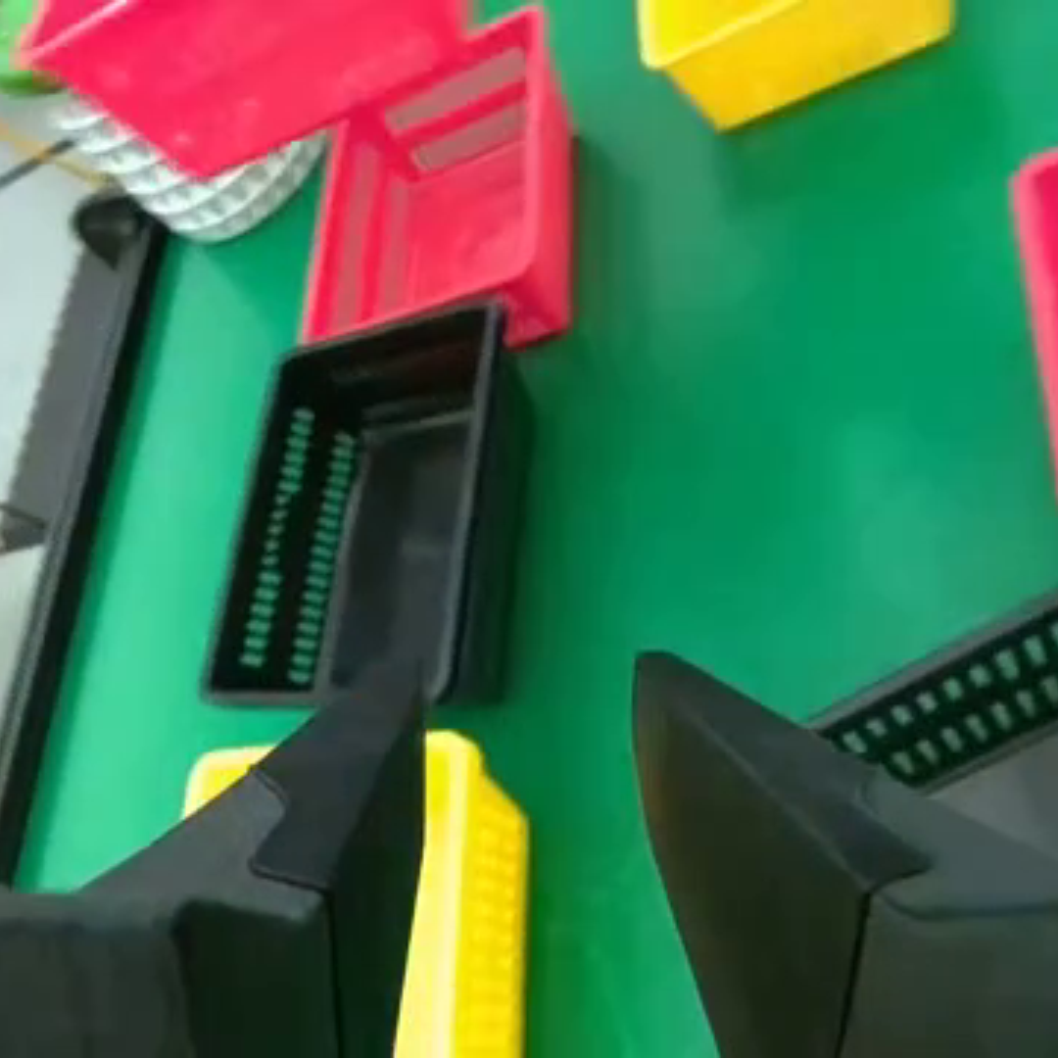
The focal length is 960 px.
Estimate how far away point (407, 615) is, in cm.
39.1
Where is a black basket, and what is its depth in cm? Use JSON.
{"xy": [377, 533], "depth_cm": 41.6}
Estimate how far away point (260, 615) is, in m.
0.378
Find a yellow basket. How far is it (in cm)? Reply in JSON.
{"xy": [756, 54], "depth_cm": 36.2}
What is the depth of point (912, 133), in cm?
35.7
